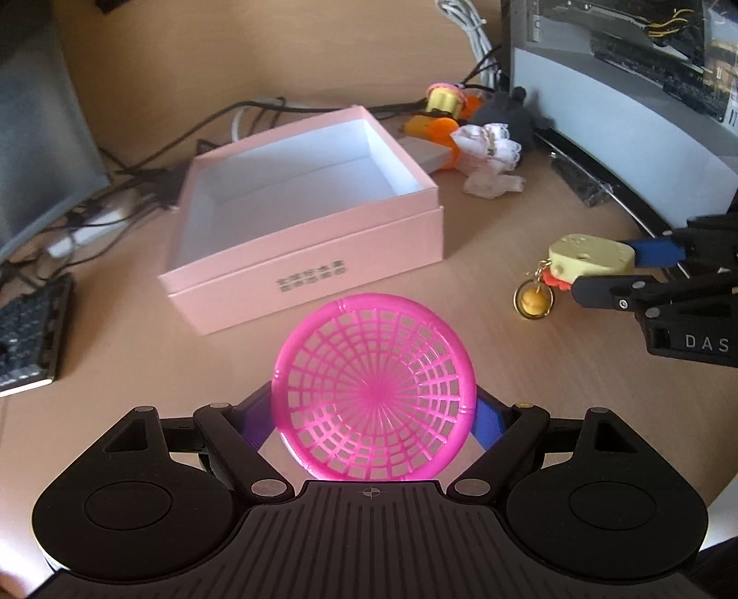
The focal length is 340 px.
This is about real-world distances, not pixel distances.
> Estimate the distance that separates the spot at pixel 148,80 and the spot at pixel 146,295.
30.2 cm
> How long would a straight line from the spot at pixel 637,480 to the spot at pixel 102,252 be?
53.7 cm
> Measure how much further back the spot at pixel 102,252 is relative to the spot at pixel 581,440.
29.1 cm
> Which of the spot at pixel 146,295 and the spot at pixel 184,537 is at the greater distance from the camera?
the spot at pixel 146,295
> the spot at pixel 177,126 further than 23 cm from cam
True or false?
true
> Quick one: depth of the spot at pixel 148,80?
31.5 cm
